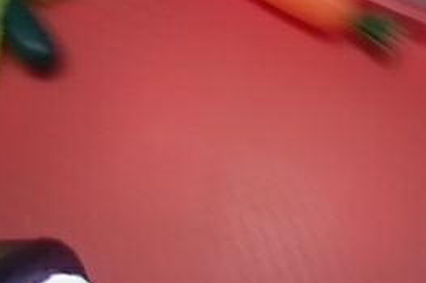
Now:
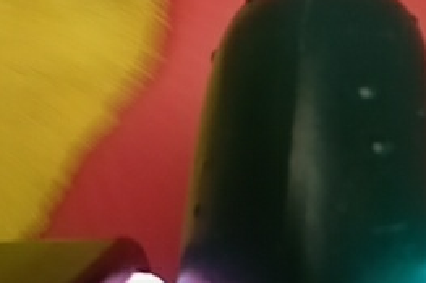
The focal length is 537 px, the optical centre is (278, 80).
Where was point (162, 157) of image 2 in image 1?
[70, 115]
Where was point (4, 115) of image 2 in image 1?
out of view
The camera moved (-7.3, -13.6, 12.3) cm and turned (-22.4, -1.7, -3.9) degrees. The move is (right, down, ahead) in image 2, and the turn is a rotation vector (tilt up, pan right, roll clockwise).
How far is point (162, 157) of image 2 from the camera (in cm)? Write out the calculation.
In image 1: (70, 115)
Lens distortion: small
Corrected for the turn = (70, 115) rotated by (22.4, 1.7, 3.9) degrees = (82, -115)
Parallax in y = -115 − 157 = -272 px
Pixels from centre = -115 − 80 = -195 px
Depth = (focal length × move down − pixels from centre × move ahead) / parallax = (537 × (-13.6) − (-195) × 12.3) / (-272) = (-7303.2 − (-2398.5)) / (-272) = -4904.7 / (-272) = 18.0 cm
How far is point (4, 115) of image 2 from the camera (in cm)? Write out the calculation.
In image 1: out of view, so can't triangulate
Estimated depth ≈ 17.4 cm
